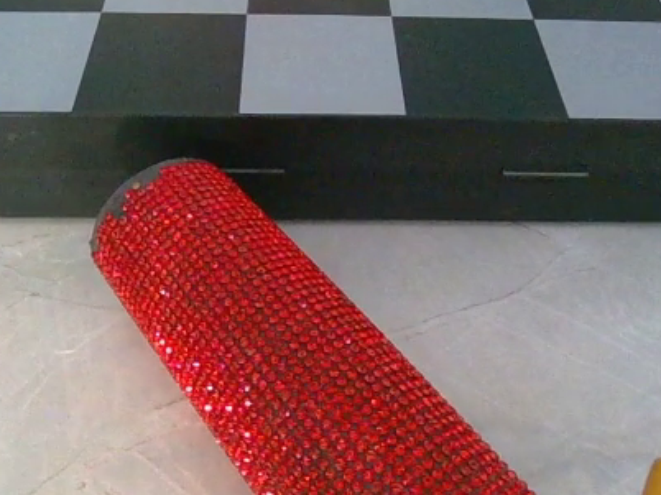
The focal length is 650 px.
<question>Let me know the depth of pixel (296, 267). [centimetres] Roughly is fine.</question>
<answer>Approximately 13 centimetres.</answer>
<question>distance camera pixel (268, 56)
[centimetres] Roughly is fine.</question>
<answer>Estimated at 17 centimetres.</answer>
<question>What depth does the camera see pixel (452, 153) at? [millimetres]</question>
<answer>Roughly 164 millimetres from the viewpoint.</answer>
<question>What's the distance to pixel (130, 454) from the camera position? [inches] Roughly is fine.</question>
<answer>Approximately 6 inches.</answer>
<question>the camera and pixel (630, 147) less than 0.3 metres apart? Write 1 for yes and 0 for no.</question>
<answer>1</answer>
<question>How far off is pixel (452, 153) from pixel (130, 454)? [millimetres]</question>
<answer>Somewhere around 106 millimetres.</answer>
